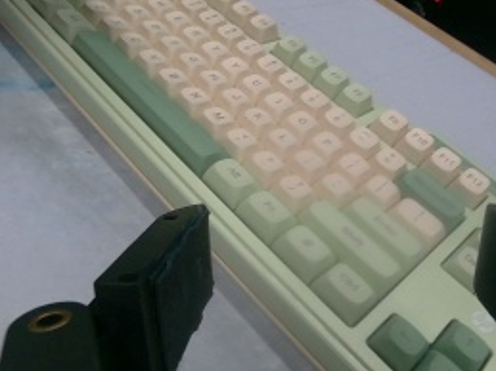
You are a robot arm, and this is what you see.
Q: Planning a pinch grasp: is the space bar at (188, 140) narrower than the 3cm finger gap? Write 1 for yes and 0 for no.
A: 1
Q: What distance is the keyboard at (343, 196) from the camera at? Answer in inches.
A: Around 7.7in.
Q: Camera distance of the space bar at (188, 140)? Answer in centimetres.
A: Estimated at 19.2cm.
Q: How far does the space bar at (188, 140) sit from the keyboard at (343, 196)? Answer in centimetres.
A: approx 7.6cm
